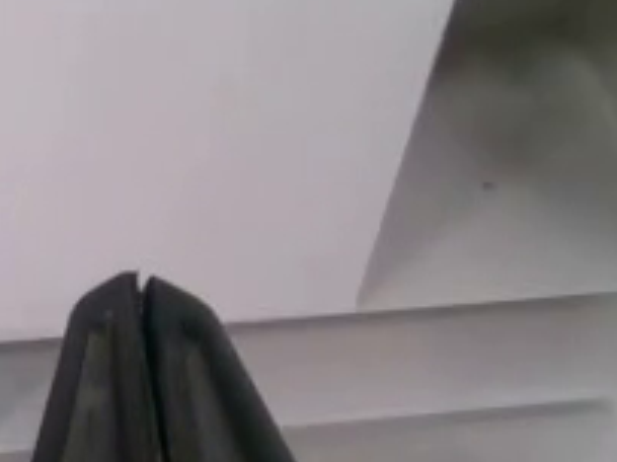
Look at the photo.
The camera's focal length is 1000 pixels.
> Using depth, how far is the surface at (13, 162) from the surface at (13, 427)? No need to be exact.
24 centimeters.
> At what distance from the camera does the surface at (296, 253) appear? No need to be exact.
55 centimeters.
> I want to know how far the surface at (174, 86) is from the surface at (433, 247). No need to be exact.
24 centimeters.
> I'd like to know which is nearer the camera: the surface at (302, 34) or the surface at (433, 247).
The surface at (302, 34).
